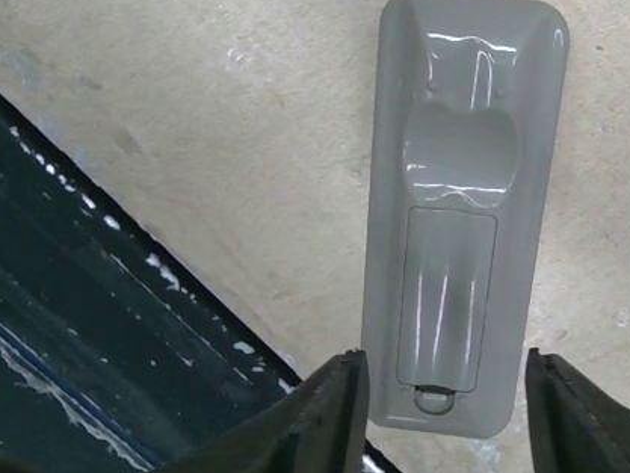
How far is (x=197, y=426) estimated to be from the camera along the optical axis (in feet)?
0.800

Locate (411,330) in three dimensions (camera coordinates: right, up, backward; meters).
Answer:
(0.029, -0.028, -0.194)

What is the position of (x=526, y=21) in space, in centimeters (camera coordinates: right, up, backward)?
(5.6, 5.8, -16.9)

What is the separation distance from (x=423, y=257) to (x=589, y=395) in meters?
0.093

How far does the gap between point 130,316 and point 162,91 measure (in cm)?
7.7

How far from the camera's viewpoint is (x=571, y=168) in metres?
0.181

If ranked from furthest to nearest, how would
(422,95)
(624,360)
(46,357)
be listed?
1. (46,357)
2. (624,360)
3. (422,95)

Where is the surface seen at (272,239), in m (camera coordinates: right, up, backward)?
(-0.012, -0.001, -0.215)

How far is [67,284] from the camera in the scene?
0.237m

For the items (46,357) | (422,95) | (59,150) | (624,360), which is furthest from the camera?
(46,357)

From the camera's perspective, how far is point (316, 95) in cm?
19.5

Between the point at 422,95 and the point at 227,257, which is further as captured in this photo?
the point at 227,257

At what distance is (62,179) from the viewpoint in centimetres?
22.5

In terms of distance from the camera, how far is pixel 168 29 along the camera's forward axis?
20.1 centimetres

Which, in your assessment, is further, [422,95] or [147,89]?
[147,89]

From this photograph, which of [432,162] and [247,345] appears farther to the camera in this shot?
[247,345]

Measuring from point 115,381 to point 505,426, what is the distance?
5.32 inches

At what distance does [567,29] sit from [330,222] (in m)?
0.090

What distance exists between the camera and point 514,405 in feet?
0.693

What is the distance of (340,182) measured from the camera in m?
0.202

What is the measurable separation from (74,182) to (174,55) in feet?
0.175

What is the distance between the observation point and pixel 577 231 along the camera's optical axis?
0.187 metres
